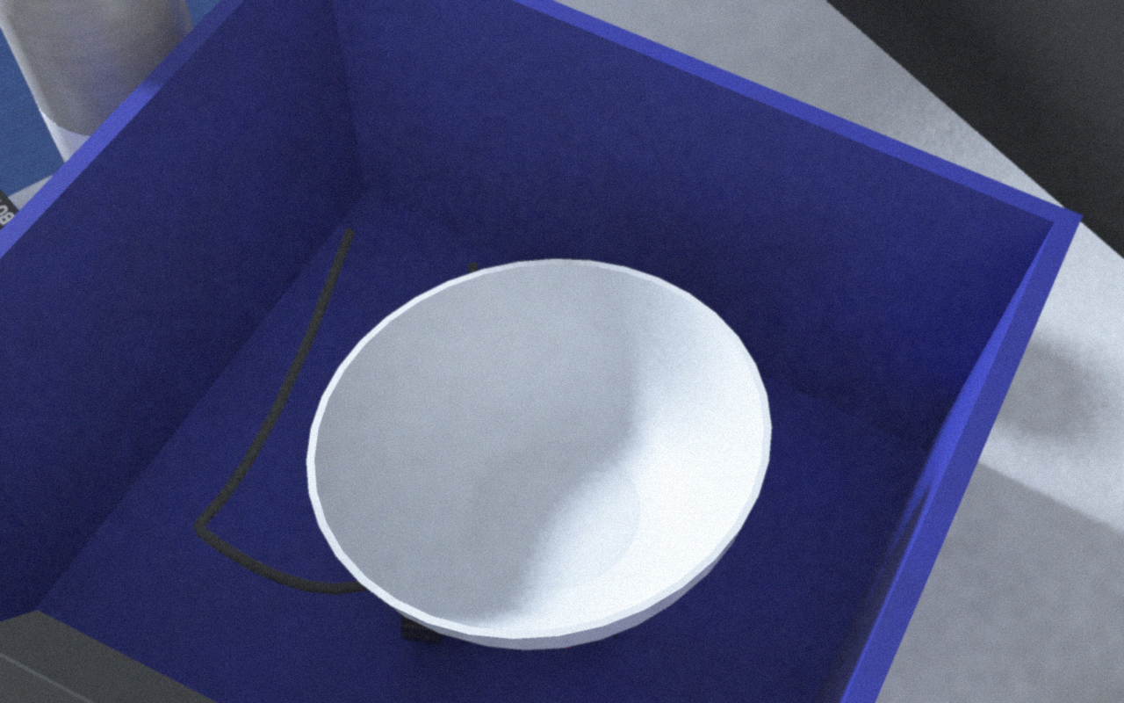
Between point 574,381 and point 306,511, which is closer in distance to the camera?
point 574,381

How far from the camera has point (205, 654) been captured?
69.1cm

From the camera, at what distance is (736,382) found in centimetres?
55.3

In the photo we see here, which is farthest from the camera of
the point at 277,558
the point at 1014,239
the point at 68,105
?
the point at 277,558

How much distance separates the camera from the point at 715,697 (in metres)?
0.68

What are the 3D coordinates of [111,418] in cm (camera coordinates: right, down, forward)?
(-23.4, 3.5, 68.8)

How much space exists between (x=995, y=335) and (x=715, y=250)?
0.520 ft

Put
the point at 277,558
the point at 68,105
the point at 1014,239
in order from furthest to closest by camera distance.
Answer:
the point at 277,558
the point at 68,105
the point at 1014,239

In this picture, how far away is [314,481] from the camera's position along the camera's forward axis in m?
0.53

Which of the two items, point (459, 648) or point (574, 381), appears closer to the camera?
point (574, 381)

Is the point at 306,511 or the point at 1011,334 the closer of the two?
the point at 1011,334

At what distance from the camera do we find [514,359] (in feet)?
2.00

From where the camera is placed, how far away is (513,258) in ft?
2.70

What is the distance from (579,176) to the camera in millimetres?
721

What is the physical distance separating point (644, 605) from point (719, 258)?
0.931 feet

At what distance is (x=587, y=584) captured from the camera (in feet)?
1.82

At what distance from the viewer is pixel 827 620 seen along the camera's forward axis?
0.71 meters

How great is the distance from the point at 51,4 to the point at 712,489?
367mm

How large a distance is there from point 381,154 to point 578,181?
14.5 cm

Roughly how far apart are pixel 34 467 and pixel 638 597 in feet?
1.02

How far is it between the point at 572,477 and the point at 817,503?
0.21 metres

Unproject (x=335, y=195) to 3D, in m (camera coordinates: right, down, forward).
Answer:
(-0.138, -0.095, 0.813)

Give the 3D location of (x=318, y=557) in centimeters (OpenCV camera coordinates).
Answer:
(-13.2, 11.1, 71.9)
